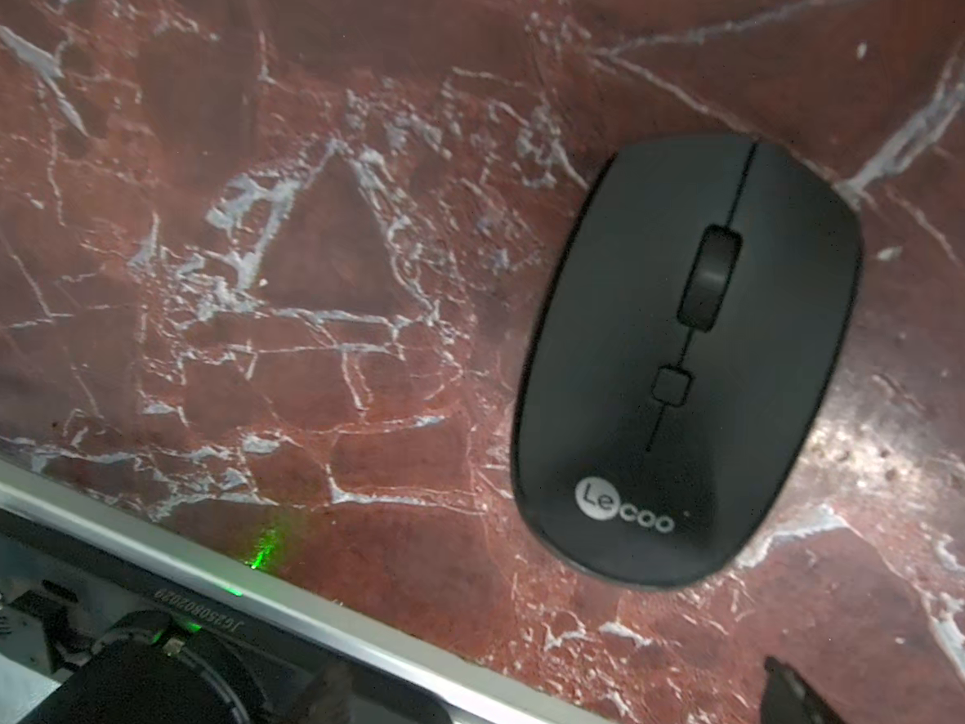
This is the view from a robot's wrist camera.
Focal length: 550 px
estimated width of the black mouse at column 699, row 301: 5.4 centimetres.
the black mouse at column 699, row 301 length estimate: 8.4 centimetres.
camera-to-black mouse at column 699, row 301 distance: 9.8 centimetres.
